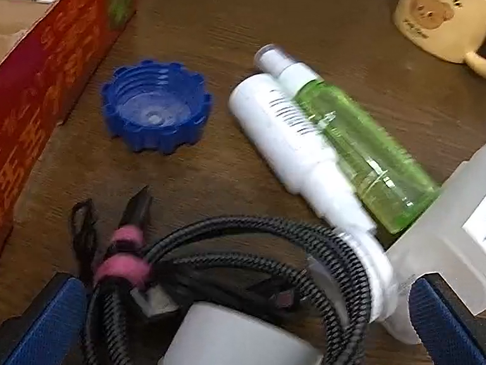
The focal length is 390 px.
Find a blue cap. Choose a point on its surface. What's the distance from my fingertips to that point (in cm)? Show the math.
Where the fingertips would meet: at (251, 268), depth ≈ 12.9 cm
Blue cap: at (157, 106), depth ≈ 19.2 cm
Forward = object depth - fingertip depth = 19.2 - 12.9 = 6.3 cm
Right of the fingertips ≈ -4.7 cm
Down from the fingertips ≈ -6.4 cm
Distance = √(forward² + right² + down²) = √(6.3² + (-4.7)² + (-6.4)²) = 10.1 cm
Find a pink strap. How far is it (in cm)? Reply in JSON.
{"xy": [129, 267], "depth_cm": 11.6}
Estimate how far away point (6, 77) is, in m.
0.111
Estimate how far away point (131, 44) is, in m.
0.239
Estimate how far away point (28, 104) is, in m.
0.135
